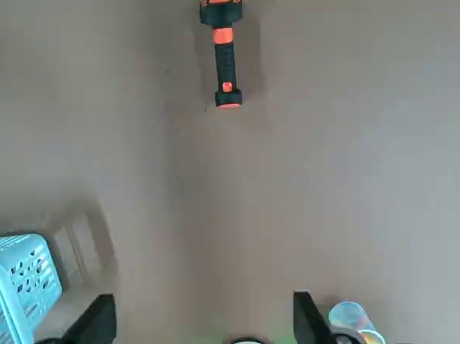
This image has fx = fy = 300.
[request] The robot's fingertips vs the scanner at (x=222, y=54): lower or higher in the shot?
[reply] Lower
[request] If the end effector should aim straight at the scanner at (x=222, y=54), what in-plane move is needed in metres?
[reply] 0.006 metres right and 0.235 metres up
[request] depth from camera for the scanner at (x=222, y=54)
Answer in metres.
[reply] Roughly 0.495 metres
